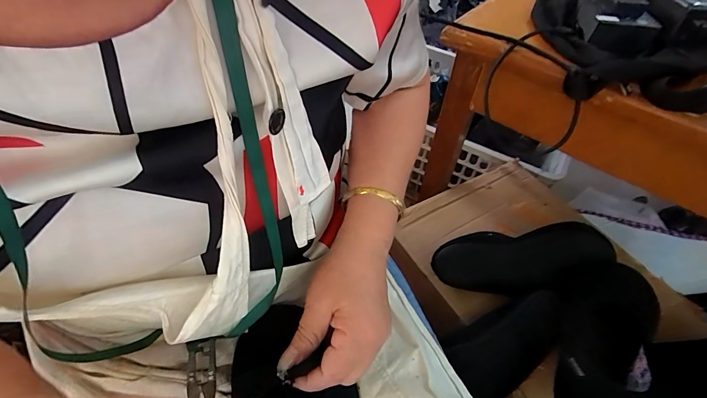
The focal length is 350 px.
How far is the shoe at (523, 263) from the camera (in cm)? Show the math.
Opposite edges: (433, 271), (614, 250)
Physical size across the line of sight ≈ 26.7 cm
Size in the image = √((614 - 433)² + (271 - 250)²) = 182 px
Depth = focal length × physical size / size in the image = 350 × 26.7 / 182 = 51.3 cm
